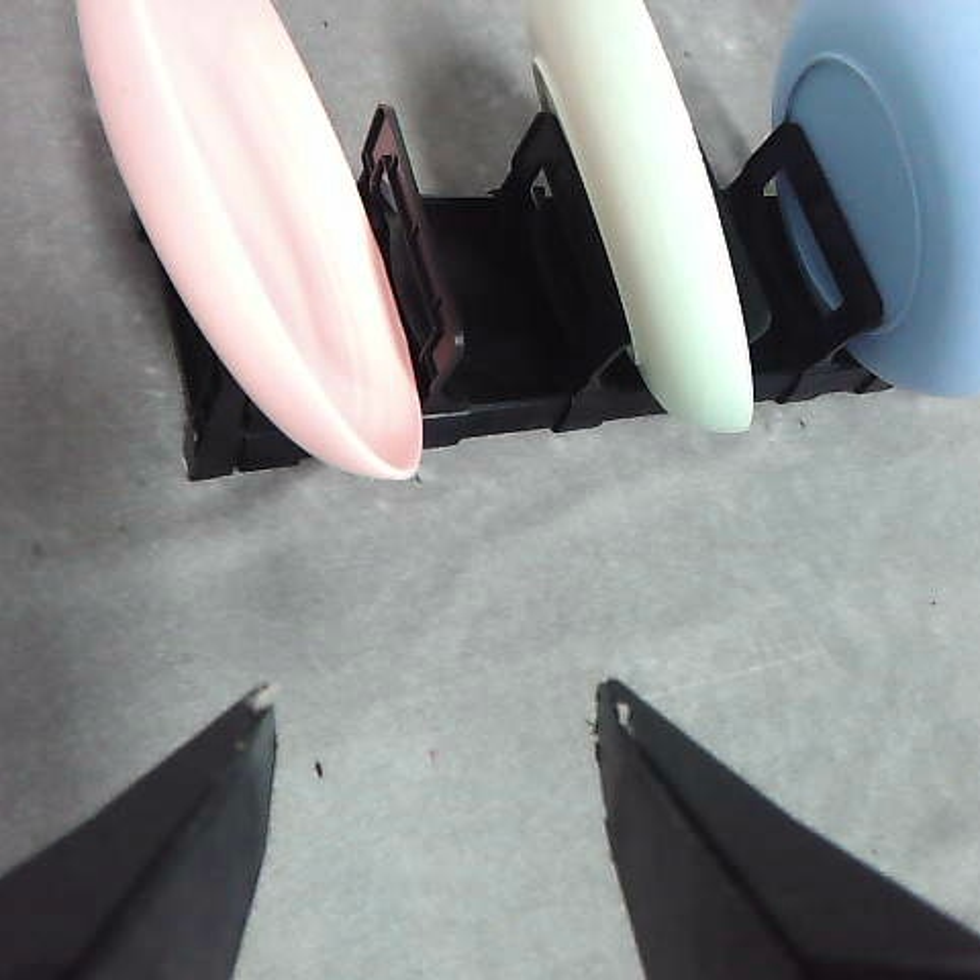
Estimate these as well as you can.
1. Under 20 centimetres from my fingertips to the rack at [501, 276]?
no
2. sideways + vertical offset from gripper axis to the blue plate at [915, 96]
Go 17 centimetres right and 9 centimetres up.
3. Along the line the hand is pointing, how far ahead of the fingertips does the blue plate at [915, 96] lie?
The blue plate at [915, 96] is 27 centimetres ahead.
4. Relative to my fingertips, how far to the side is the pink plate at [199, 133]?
It's 6 centimetres left.
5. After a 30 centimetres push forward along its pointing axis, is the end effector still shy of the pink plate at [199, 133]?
no
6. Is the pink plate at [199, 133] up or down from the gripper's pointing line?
Move up.
